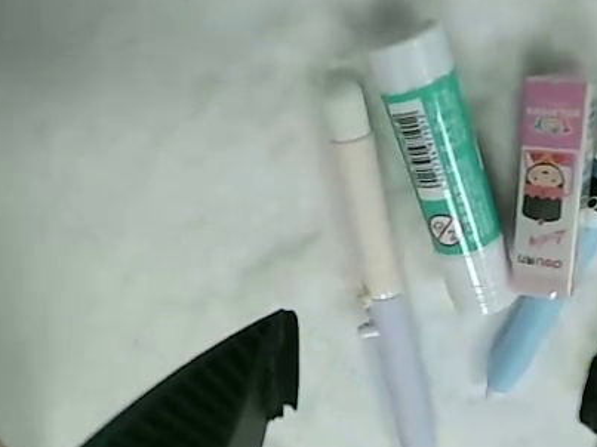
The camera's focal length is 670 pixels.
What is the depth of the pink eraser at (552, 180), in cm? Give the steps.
Actual span ≈ 5.7 cm
Edge pixels: (545, 296), (560, 76)
Span in pixels = √((560 − 545)² + (296 − 76)²) = 221 px
Depth = focal length × actual span ÷ span in pixels = 670 × 5.7 ÷ 221 = 17.3 cm
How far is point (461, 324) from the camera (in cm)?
21.2
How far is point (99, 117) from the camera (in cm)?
18.7
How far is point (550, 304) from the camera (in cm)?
19.7
